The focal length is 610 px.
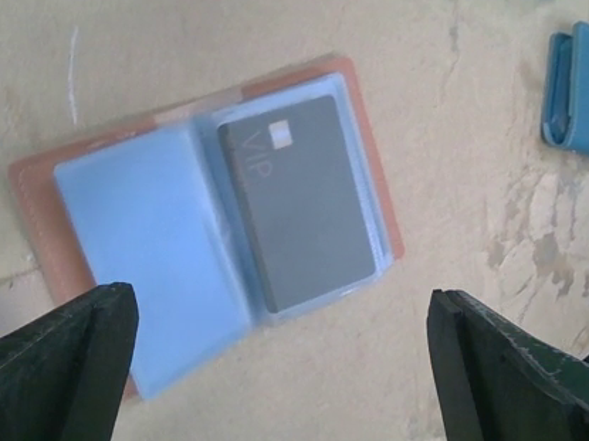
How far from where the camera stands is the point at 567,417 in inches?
2.89

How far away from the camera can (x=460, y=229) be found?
0.344 meters

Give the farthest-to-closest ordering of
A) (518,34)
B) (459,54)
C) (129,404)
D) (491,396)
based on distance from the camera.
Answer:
(518,34) → (459,54) → (129,404) → (491,396)

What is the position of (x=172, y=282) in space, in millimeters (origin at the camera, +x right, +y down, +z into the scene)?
(-49, 25, 246)

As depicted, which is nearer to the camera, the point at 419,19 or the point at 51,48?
the point at 51,48

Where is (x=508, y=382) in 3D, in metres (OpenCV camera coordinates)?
(0.033, 0.025, 0.093)

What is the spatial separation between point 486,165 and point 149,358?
8.57 inches

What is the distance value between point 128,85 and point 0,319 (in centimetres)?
10.1

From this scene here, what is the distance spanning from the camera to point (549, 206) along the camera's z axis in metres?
0.382

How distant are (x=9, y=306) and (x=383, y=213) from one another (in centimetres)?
17.4

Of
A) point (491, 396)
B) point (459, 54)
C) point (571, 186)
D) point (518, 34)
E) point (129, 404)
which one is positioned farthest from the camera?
point (571, 186)

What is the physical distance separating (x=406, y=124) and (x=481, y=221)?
3.13 inches

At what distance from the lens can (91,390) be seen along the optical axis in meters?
0.119

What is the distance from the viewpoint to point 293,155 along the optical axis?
26.3 cm

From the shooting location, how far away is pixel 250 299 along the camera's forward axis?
0.879 ft

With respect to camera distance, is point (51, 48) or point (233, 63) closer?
point (51, 48)

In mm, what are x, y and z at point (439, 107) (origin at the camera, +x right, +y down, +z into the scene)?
(79, -62, 329)

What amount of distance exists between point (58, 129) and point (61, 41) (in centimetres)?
3.3

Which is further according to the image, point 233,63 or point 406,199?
point 406,199

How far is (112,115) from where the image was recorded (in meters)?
0.242

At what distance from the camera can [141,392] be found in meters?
0.239

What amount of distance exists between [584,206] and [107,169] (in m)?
0.314

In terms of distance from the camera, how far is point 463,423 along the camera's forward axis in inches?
4.64
